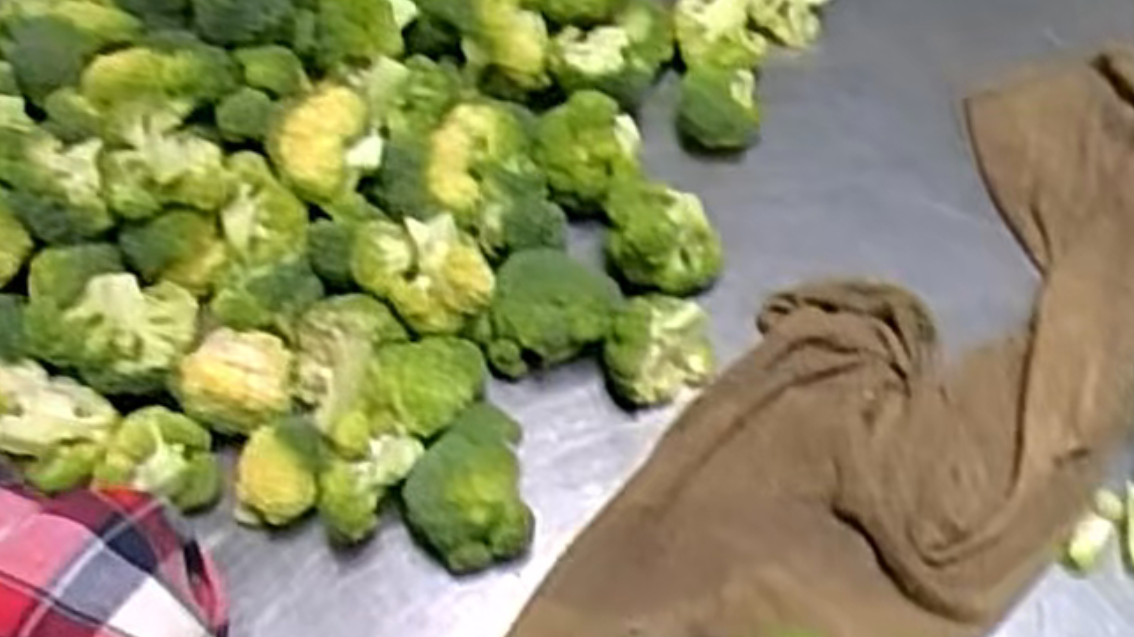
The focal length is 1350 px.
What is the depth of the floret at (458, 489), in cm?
55.0
